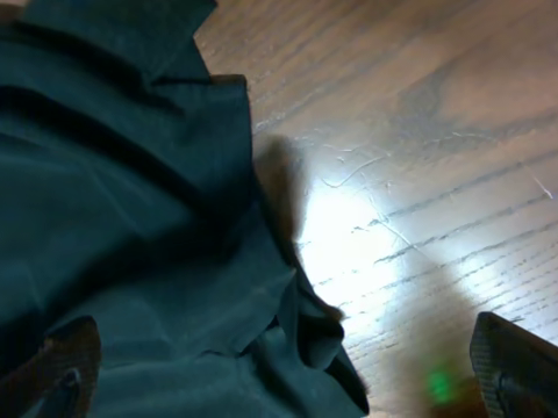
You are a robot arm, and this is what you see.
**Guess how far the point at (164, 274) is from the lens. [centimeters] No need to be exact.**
21 cm

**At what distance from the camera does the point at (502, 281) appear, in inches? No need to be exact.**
8 in

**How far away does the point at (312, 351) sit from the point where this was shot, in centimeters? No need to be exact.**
22 cm

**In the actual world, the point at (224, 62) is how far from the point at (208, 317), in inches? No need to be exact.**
5 in

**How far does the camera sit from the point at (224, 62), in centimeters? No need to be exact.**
17 cm

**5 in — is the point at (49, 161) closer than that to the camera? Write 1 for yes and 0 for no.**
0

